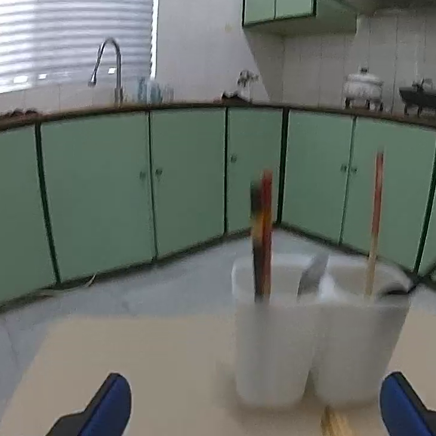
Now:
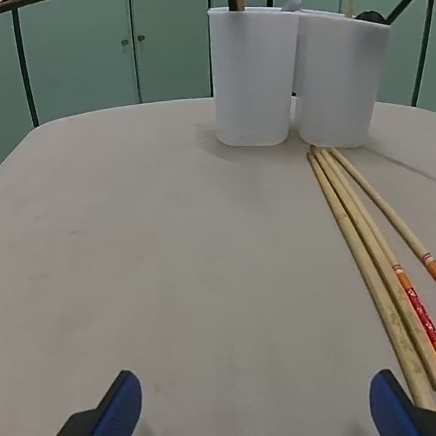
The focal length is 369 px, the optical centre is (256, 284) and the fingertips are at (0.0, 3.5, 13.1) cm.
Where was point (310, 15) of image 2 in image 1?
[331, 304]
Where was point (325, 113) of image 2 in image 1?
[341, 381]
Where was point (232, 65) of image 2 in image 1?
[256, 344]
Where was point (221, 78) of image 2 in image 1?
[244, 351]
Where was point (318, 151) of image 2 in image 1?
[333, 420]
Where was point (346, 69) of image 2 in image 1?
[364, 346]
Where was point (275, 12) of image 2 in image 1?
[298, 305]
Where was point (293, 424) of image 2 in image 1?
out of view
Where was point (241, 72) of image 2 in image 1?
[263, 354]
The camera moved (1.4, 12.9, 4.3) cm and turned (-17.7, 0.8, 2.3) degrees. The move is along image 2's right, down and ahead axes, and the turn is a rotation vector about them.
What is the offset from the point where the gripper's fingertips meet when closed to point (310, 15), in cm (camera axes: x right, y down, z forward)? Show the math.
In image 1: (331, 304)
Lens distortion: too large to triangulate
Depth ≈ 22.2 cm
Right of the camera ≈ 4.0 cm
Down from the camera ≈ -20.3 cm
From the fingertips = (right, down, depth) − fingertips = (4.0, -20.3, 22.2) − (0.0, 3.5, 13.1) = (4.0, -23.8, 9.1) cm
Between the fingers? no
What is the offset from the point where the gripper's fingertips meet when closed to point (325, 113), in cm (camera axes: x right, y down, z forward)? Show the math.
In image 1: (341, 381)
Lens distortion: too large to triangulate
Depth ≈ 28.9 cm
Right of the camera ≈ 5.9 cm
Down from the camera ≈ -14.8 cm
From the fingertips = (right, down, depth) − fingertips = (5.9, -14.8, 28.9) − (0.0, 3.5, 13.1) = (5.9, -18.3, 15.8) cm
Between the fingers? no
